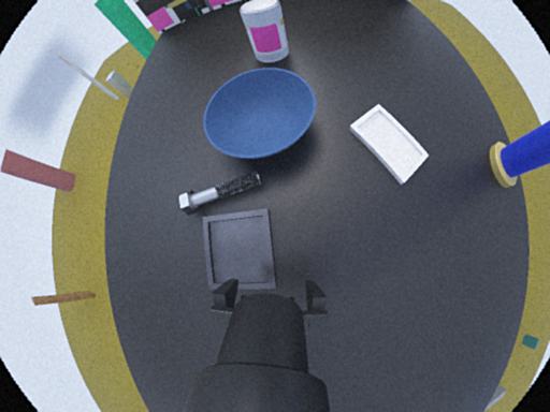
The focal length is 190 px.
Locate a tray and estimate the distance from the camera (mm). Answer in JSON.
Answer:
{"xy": [240, 249], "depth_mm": 253}

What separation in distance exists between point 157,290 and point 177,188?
179mm

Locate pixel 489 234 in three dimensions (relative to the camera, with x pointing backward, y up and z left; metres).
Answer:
(-0.184, -0.049, -0.367)

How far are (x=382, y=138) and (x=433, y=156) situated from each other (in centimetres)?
9.3

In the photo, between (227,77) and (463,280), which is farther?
(227,77)

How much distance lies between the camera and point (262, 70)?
0.793 feet

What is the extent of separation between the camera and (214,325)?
24.4cm

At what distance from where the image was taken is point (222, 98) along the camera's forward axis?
25.8 centimetres

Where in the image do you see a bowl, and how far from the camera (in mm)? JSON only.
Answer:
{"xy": [259, 113], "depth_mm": 281}

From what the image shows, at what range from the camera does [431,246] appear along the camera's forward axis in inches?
8.23

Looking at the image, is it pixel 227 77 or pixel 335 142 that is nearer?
pixel 335 142

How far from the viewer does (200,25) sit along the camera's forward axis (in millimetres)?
393

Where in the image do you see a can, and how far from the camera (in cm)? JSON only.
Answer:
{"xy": [265, 29], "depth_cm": 22.2}

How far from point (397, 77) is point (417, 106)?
0.07m

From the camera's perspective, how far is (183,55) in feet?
1.20

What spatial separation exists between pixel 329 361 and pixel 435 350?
0.18 m

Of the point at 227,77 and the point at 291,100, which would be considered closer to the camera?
the point at 291,100

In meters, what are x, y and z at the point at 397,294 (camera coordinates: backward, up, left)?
(-0.208, -0.120, -0.166)

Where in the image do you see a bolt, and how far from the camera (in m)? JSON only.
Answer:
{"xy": [217, 192], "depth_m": 0.248}

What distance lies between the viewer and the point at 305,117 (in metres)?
0.24

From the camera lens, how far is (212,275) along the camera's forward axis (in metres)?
0.25
